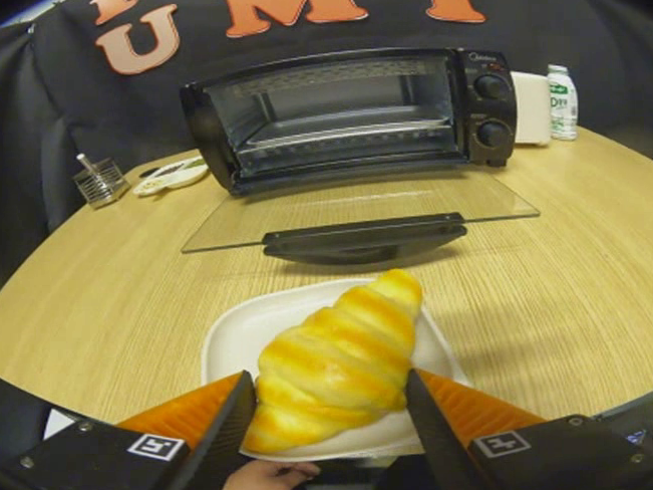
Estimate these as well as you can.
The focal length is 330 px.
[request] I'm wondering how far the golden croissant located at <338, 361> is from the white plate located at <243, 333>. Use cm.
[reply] 10.9 cm.
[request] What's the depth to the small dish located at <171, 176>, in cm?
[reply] 58.3 cm.
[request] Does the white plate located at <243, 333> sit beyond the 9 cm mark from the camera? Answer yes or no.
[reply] Yes.
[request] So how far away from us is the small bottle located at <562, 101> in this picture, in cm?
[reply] 42.5 cm.
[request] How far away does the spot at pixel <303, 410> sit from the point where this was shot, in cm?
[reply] 13.0 cm.
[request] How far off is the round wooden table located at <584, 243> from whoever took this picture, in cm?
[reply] 24.1 cm.
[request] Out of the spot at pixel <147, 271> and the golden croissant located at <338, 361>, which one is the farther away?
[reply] The spot at pixel <147, 271>.
